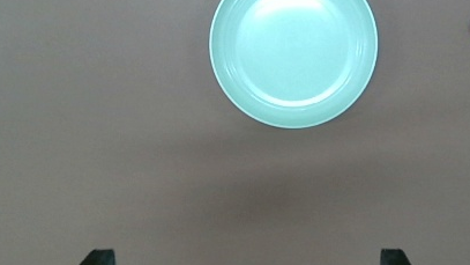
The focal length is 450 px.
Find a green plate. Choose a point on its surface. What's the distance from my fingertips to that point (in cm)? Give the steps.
Where the fingertips would meet: at (249, 259), depth ≈ 16.4 cm
Green plate: at (293, 43), depth ≈ 54.6 cm
Ahead = object depth − fingertip depth = 54.6 − 16.4 = 38.2 cm
Right of the fingertips ≈ 3.0 cm
Down from the fingertips ≈ -11.8 cm
Total distance = √(ahead² + right² + down²) = √(38.2² + 3.0² + (-11.8)²) = 40.1 cm
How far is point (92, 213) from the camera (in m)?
0.585
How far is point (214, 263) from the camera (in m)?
0.593
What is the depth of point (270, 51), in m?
0.547
